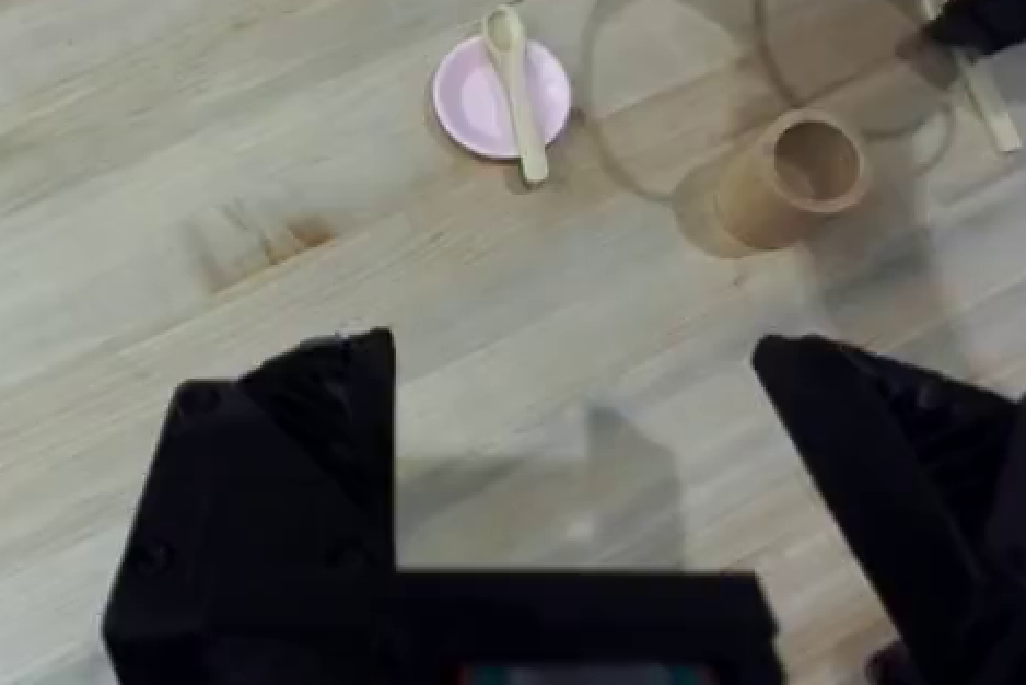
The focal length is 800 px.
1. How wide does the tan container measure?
roughly 5.2 centimetres
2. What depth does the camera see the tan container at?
roughly 44.3 centimetres
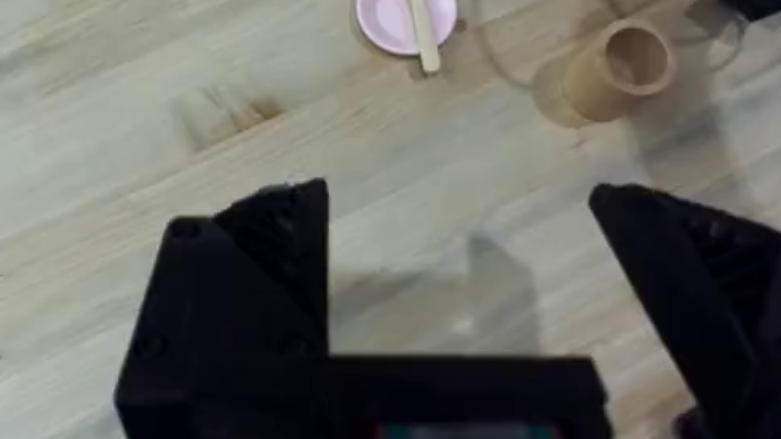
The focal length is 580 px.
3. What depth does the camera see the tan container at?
roughly 44.1 centimetres
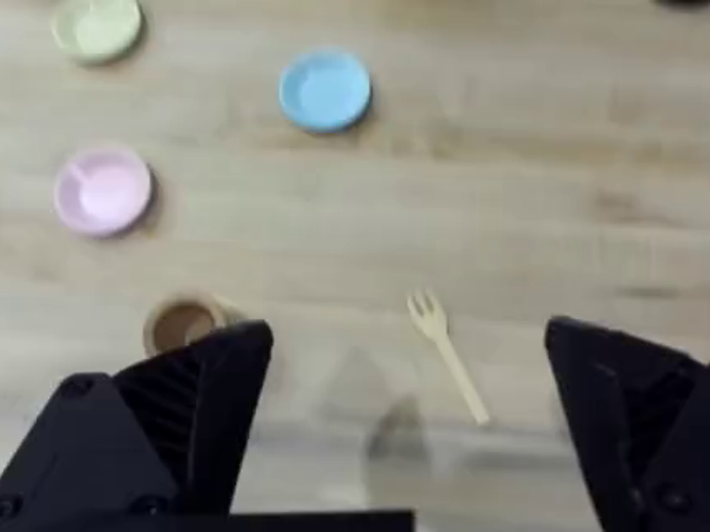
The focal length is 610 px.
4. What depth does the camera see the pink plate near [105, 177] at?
roughly 51.0 centimetres
